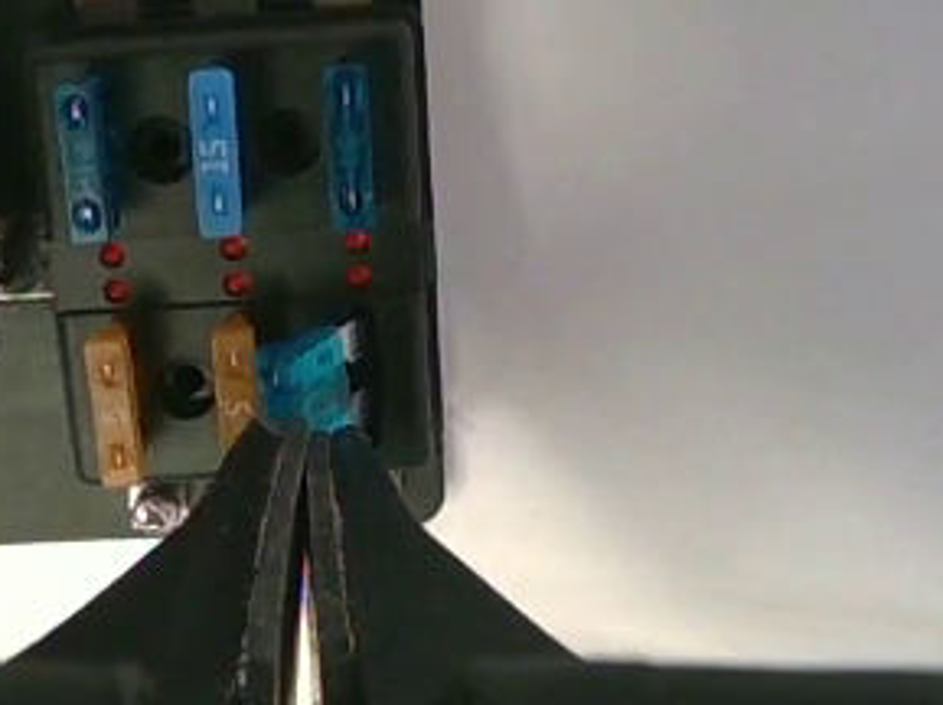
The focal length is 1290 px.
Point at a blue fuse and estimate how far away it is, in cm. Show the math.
Position in the image: (213, 99)
Opposite edges: (211, 69), (221, 235)
Size in pixels = sqrt((221 - 211)^2 + (235 - 69)^2) = 166 px
Physical size ≈ 2.1 cm
Depth = focal length * physical size / size in pixels = 1290 * 2.1 / 166 = 16.3 cm
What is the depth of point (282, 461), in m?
0.125
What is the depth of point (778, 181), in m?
0.173
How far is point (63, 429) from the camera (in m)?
0.182
